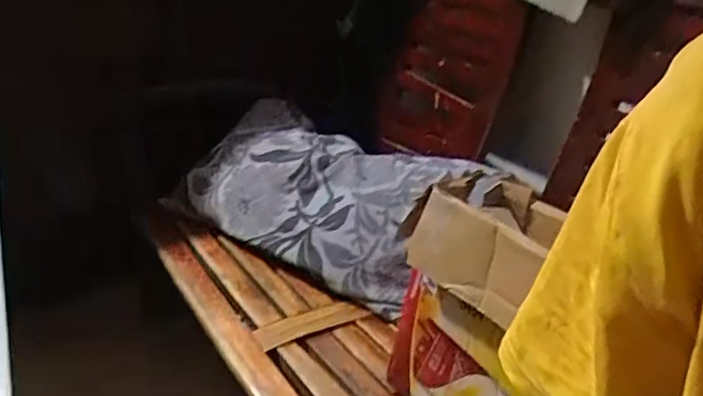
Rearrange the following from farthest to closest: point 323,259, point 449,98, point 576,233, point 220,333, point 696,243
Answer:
point 449,98 > point 323,259 > point 220,333 > point 576,233 > point 696,243

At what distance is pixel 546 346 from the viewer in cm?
32.3

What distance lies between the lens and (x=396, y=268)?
886mm

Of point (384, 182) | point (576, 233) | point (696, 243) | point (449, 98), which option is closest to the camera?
point (696, 243)

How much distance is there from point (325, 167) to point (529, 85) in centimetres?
38.2

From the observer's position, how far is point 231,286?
0.915 meters

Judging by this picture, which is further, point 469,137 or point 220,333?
point 469,137

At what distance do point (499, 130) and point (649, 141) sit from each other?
2.647 feet

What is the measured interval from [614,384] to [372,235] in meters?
0.653

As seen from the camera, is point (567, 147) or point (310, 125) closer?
point (567, 147)

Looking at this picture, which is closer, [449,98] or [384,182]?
[384,182]

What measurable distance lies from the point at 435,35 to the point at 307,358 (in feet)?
2.291

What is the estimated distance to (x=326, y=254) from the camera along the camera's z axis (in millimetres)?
918

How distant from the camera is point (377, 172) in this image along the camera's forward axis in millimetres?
1045

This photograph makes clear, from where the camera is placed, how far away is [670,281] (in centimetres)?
22.9

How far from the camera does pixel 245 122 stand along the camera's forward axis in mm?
1161

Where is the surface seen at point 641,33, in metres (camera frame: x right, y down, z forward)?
(0.421, -0.238, 0.848)

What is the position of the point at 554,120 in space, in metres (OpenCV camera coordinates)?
(0.360, -0.138, 1.038)

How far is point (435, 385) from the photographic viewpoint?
0.664 metres

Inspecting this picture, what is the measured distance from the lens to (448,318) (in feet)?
2.100

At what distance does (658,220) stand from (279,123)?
3.288ft

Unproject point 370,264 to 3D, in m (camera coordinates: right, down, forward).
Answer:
(0.029, 0.102, 0.899)

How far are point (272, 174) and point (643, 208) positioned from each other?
839mm
